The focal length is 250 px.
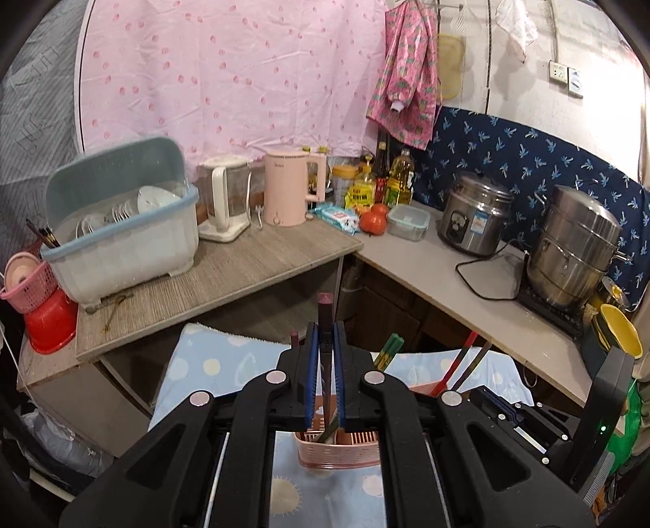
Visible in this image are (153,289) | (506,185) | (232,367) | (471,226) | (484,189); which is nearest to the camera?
(232,367)

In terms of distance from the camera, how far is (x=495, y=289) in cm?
63.4

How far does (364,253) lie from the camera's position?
74.4 cm

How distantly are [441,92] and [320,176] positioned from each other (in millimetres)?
752

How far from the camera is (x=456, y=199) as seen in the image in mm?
748

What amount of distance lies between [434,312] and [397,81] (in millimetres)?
886

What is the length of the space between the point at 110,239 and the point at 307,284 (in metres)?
0.733

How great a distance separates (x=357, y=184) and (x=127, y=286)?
823mm

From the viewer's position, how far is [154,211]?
1.313 ft

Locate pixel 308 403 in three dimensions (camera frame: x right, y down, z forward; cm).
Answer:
(-0.5, 4.4, 7.0)

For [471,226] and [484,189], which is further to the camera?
[471,226]

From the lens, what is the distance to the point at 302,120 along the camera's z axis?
0.828 metres

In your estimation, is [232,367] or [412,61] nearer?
[232,367]

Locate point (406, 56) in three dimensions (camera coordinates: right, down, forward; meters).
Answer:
(0.337, -0.857, 0.725)

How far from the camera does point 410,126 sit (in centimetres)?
98.6

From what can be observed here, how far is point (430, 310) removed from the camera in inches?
28.10

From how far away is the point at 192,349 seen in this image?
41.8 cm

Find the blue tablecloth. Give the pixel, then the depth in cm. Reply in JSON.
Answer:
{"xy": [211, 366], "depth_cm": 40.0}

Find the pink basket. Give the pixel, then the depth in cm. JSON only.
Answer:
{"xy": [339, 449], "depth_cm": 20.9}
